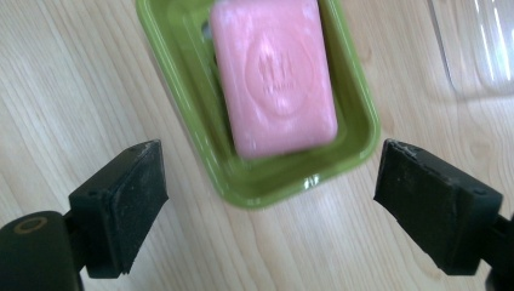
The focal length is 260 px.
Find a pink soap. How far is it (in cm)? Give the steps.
Position in the image: (267, 30)
Endpoints: (222, 82), (326, 64)
Size in pixels = √((326 − 222)² + (82 − 64)²) = 106 px
True size ≈ 4.7 cm
Distance = focal length × true size / size in pixels = 260 × 4.7 / 106 = 11.5 cm
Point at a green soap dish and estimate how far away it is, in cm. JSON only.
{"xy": [256, 182], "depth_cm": 13.5}
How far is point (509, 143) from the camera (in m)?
0.183
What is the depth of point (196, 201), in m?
0.164
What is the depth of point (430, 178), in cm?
7.2
